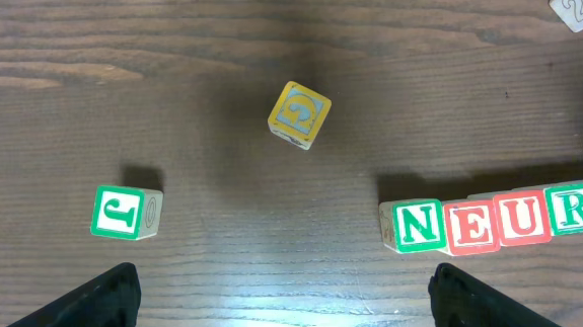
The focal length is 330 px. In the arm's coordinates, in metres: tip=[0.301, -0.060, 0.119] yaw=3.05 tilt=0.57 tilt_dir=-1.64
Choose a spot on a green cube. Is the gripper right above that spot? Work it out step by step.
Green cube: at (571, 199)
Spot straight below the gripper: (282, 239)
Offset right in the image ~ 0.169 m
Offset up in the image ~ 0.028 m
Image right, in the arm's axes = (cos(yaw), sin(yaw)) = (cos(3.05), sin(3.05)) = (-0.996, 0.091)
Image up, in the arm's axes = (-sin(yaw), cos(yaw)) = (-0.091, -0.996)
Move = offset right * image right + offset up * image up = 0.169 * (-0.996, 0.091) + 0.028 * (-0.091, -0.996) = (-0.171, -0.013) m
Target = tip + move = (0.301, -0.060) + (-0.171, -0.013) = (0.130, -0.073) m
Distance to move = sqrt((-0.171)**2 + (-0.013)**2) = 0.171 m
Lined up (within 0.02 m)? 0.171 >= 0.02, so no
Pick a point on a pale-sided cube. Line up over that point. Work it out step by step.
Pale-sided cube: at (128, 210)
Spot straight below the gripper: (282, 239)
Offset right in the image ~ -0.093 m
Offset up in the image ~ 0.019 m
Image right, in the arm's axes = (cos(yaw), sin(yaw)) = (cos(3.05), sin(3.05)) = (-0.996, 0.091)
Image up, in the arm's axes = (-sin(yaw), cos(yaw)) = (-0.091, -0.996)
Move = offset right * image right + offset up * image up = -0.093 * (-0.996, 0.091) + 0.019 * (-0.091, -0.996) = (0.091, -0.027) m
Target = tip + move = (0.301, -0.060) + (0.091, -0.027) = (0.392, -0.087) m
Distance to move = sqrt(0.091**2 + (-0.027)**2) = 0.095 m
Lined up already (within 0.02 m)? 0.095 >= 0.02, so no
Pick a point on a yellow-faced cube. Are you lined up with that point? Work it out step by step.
Yellow-faced cube: at (301, 109)
Spot straight below the gripper: (282, 239)
Offset right in the image ~ 0.011 m
Offset up in the image ~ 0.080 m
Image right, in the arm's axes = (cos(yaw), sin(yaw)) = (cos(3.05), sin(3.05)) = (-0.996, 0.091)
Image up, in the arm's axes = (-sin(yaw), cos(yaw)) = (-0.091, -0.996)
Move = offset right * image right + offset up * image up = 0.011 * (-0.996, 0.091) + 0.080 * (-0.091, -0.996) = (-0.018, -0.079) m
Target = tip + move = (0.301, -0.060) + (-0.018, -0.079) = (0.283, -0.139) m
Distance to move = sqrt((-0.018)**2 + (-0.079)**2) = 0.081 m
Lined up (within 0.02 m)? 0.081 >= 0.02, so no
